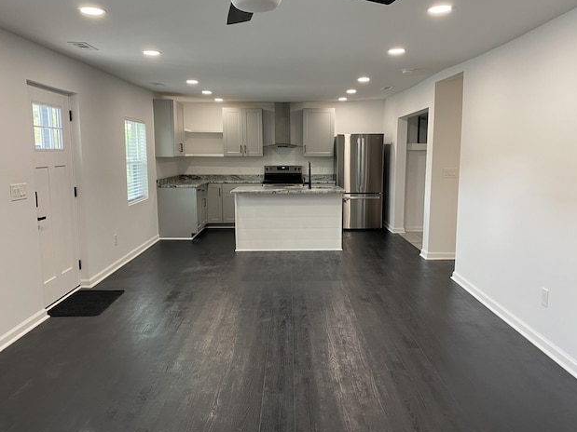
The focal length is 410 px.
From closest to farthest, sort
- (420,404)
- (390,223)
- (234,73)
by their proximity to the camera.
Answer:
(420,404) < (234,73) < (390,223)

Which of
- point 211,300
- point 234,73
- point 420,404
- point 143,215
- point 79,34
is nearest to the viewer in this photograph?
point 420,404

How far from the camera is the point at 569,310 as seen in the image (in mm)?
2777

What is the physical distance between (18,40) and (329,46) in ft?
8.35

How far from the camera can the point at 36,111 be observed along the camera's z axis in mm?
3643

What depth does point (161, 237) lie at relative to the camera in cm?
700

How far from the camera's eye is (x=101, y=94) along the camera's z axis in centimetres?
476

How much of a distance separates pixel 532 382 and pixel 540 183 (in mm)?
1434

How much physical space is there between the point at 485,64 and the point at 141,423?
413cm

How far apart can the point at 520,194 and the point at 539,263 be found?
0.59 meters

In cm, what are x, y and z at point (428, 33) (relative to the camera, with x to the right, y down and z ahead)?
(112, -146, 324)

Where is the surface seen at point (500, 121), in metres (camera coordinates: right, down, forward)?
(1.92, -0.86, 3.68)

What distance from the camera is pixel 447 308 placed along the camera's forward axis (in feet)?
12.6

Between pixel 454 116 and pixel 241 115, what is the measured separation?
4019 millimetres

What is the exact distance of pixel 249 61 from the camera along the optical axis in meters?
4.24

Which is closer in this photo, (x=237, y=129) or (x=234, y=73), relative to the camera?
(x=234, y=73)

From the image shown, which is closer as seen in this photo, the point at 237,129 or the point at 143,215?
the point at 143,215

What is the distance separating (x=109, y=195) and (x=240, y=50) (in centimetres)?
250

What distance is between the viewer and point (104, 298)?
4118mm

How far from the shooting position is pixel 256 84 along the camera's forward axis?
572cm

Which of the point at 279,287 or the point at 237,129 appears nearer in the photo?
the point at 279,287

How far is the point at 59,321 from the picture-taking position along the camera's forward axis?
3.55m

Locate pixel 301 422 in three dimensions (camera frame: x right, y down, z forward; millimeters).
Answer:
(71, 1117, 2209)
